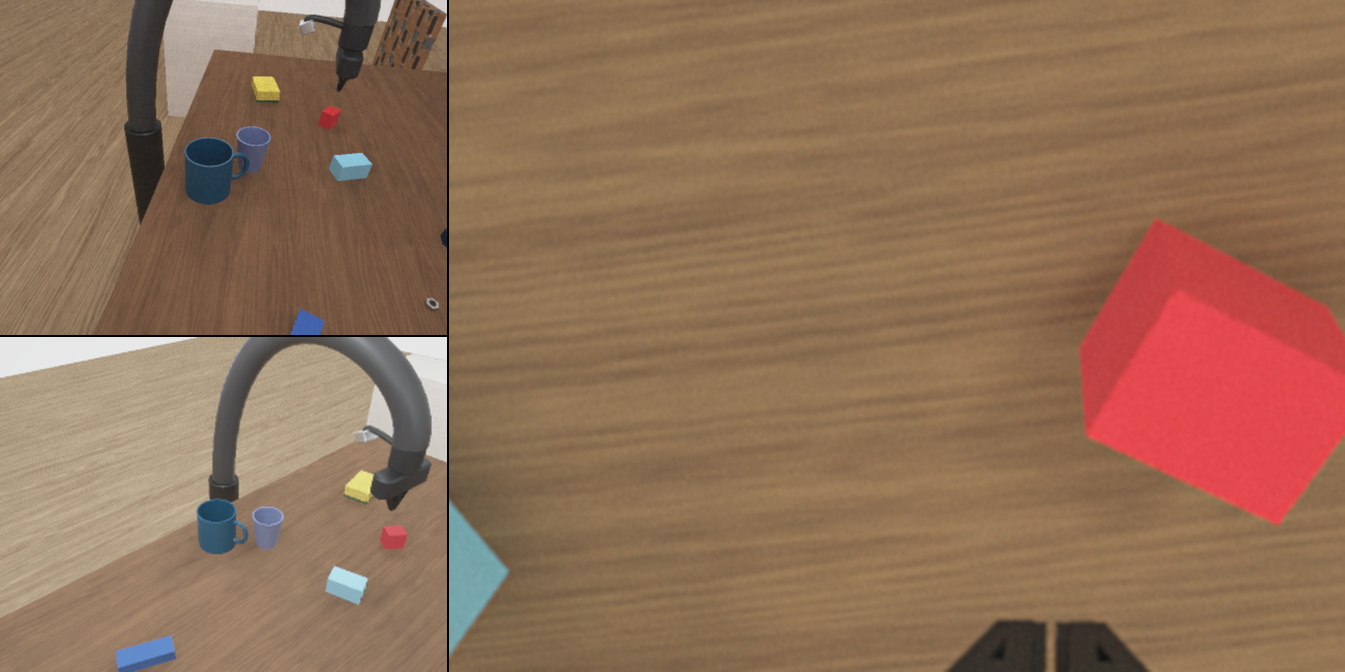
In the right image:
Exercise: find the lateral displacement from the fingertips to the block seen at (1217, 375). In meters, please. Something like 0.030 m right.
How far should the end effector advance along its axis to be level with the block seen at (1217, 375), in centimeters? Roughly 7.4 cm.
